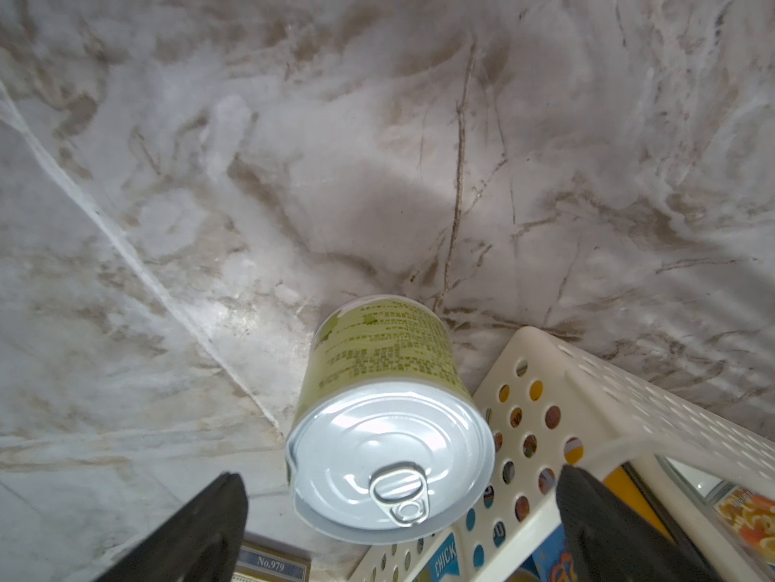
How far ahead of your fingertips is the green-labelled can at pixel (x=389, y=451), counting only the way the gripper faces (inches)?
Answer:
about 0.6 inches
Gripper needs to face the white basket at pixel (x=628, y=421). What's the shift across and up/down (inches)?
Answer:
2.7 inches right, then 0.5 inches up
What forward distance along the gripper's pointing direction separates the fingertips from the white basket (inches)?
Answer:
about 0.4 inches
